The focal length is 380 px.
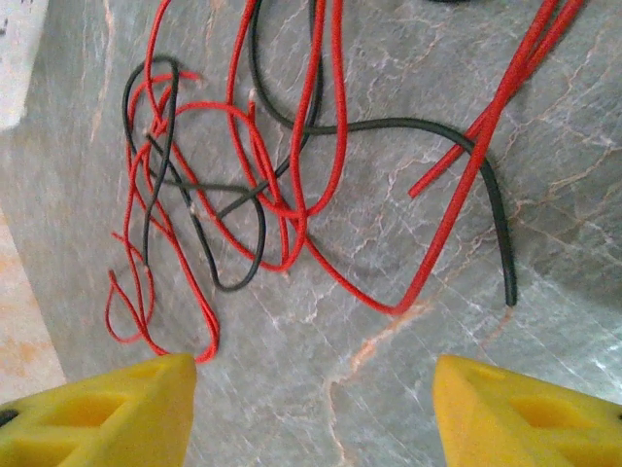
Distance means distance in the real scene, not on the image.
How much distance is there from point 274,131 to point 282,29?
4.2cm

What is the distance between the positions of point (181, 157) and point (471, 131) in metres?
0.165

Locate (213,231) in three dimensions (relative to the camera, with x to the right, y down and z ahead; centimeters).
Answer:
(-5.9, 0.0, 21.9)

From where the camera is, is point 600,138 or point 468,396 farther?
point 600,138

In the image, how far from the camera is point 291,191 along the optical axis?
0.173 m

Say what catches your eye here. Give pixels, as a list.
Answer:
- strands (282, 185)

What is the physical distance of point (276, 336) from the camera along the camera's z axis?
20.3 cm

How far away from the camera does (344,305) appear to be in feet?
0.551

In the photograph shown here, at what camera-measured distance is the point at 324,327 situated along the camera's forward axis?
179 mm

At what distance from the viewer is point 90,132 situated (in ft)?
0.972

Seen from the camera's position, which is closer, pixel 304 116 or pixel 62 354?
pixel 304 116

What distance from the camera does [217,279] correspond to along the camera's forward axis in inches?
7.96

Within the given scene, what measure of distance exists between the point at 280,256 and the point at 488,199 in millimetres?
101

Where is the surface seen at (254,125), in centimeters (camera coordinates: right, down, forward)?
(-2.6, -4.5, 16.4)

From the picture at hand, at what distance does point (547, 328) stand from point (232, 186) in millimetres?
147

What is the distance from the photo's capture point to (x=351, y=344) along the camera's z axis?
17.0cm

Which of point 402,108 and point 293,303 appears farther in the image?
point 293,303

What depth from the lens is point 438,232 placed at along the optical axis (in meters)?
0.119
